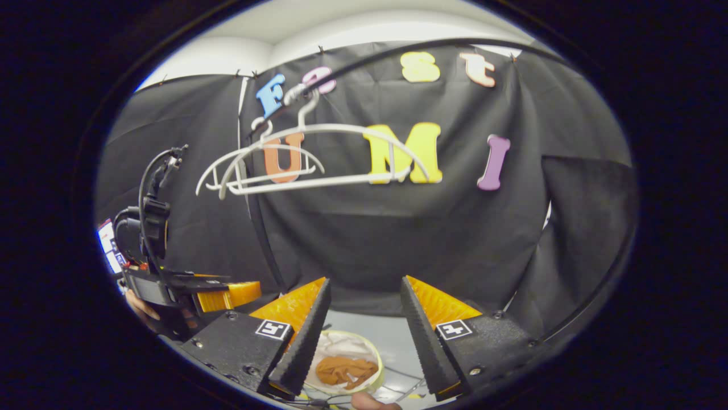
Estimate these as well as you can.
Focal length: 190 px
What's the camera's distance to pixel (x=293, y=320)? 8.0 cm
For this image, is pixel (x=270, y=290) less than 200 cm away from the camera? yes
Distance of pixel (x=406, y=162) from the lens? 76.6 cm
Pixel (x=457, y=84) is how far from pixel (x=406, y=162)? 56.8 cm
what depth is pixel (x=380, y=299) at 100.7 cm
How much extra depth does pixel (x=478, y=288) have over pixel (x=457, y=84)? 20.4 cm
